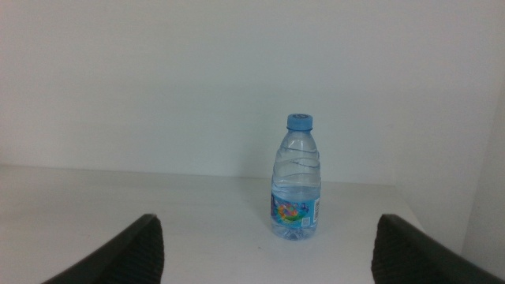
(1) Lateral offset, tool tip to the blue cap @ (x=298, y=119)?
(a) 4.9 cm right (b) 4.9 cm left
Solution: a
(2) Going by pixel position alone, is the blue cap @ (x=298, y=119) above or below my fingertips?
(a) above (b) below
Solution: a
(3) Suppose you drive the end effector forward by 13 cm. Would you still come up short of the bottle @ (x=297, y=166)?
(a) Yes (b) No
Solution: a
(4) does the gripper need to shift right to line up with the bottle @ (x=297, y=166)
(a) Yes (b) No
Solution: a
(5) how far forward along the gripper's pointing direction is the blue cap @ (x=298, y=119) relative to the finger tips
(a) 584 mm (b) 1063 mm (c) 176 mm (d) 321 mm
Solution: d
